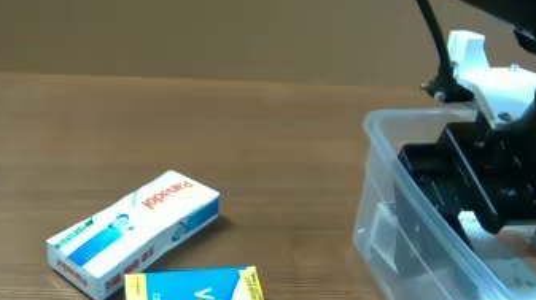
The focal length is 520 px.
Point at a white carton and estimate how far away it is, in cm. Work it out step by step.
Location: (116, 242)
Edges: (115, 204), (156, 259)
Size in the image = √((156 − 115)² + (259 − 204)²) = 69 px
Real size ≈ 4.7 cm
Distance = focal length × real size ÷ size in the image = 520 × 4.7 ÷ 69 = 35.4 cm
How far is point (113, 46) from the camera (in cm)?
59.8
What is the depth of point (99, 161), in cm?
46.0
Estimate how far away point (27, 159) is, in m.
0.46
